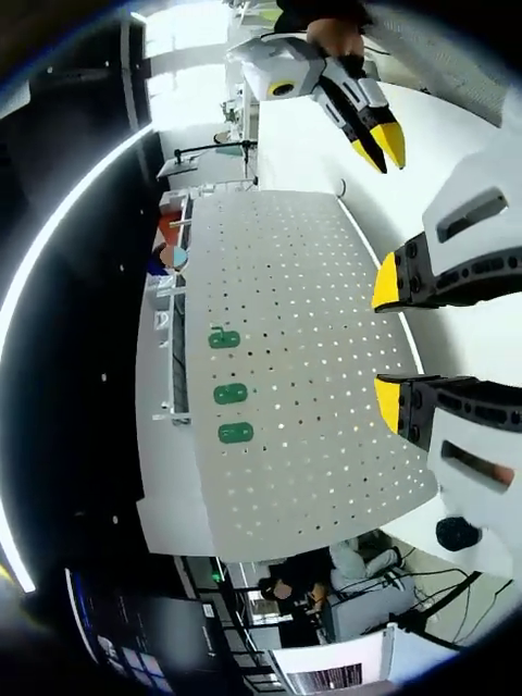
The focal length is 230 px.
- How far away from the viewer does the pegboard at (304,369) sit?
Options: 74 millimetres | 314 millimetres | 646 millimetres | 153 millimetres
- 314 millimetres
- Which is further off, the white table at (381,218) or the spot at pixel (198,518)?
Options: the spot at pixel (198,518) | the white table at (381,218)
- the spot at pixel (198,518)
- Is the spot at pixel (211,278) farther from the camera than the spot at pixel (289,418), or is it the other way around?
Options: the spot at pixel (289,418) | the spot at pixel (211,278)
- the spot at pixel (211,278)
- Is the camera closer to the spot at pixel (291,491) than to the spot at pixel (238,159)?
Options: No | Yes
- Yes
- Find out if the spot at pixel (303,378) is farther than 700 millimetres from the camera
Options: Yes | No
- No
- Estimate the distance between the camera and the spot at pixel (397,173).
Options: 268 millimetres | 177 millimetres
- 268 millimetres
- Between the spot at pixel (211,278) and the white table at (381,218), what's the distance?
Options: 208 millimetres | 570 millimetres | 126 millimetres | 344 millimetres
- 344 millimetres
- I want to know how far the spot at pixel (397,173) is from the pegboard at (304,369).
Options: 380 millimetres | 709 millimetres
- 380 millimetres
